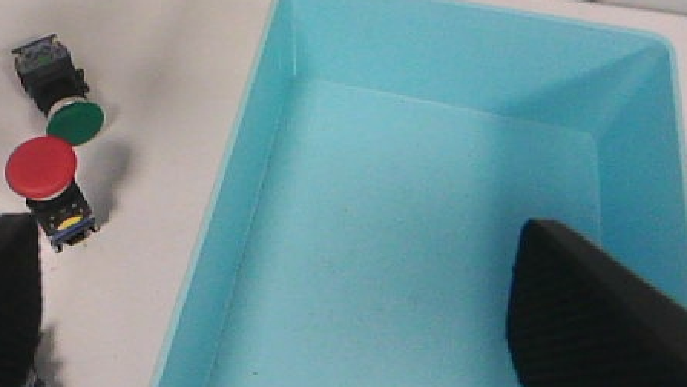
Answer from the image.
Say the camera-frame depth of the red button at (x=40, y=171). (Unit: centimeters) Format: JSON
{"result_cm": 41.9}
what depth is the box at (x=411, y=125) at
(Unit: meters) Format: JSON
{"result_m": 0.524}
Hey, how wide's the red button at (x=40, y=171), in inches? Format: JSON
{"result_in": 1.5}
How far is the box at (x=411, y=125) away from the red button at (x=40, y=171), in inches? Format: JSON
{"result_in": 9.8}
